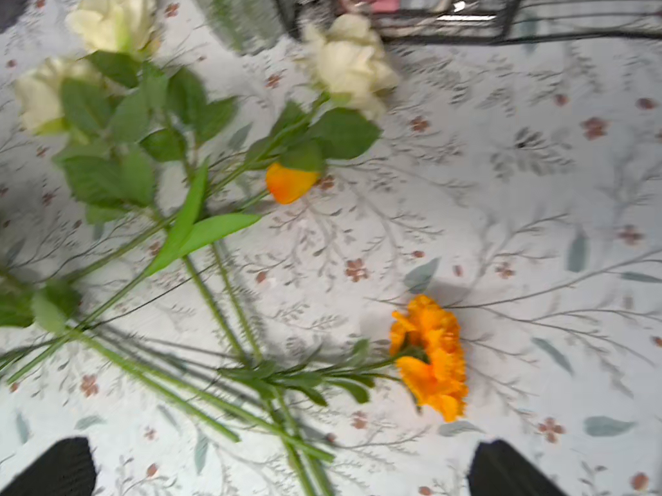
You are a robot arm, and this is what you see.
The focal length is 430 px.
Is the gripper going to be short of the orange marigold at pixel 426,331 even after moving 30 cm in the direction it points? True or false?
False.
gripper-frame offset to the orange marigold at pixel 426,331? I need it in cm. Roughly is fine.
It's 9 cm right, 11 cm down and 17 cm forward.
